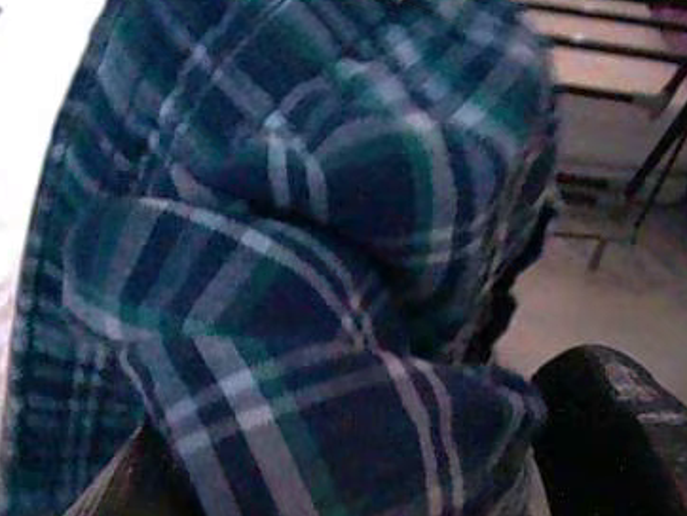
Could you estimate how far the point at column 241, row 372 is from the camera? (in mm) Don't use digits.
sixty-nine millimetres
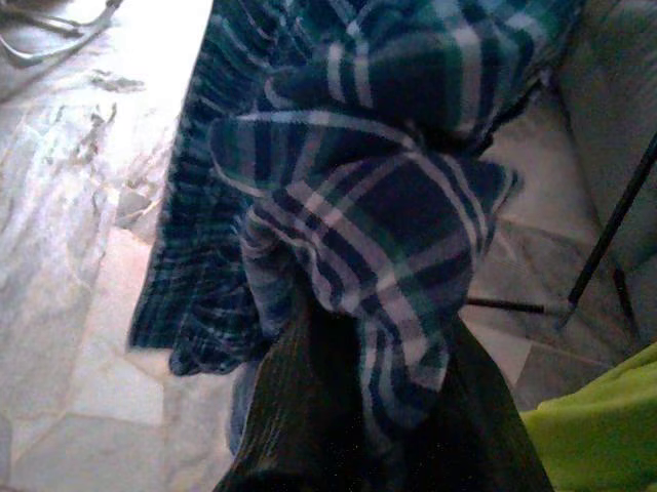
Could you estimate how far the point at column 315, row 31 is from the camera? (in mm) Don't use digits.
eighty-six millimetres
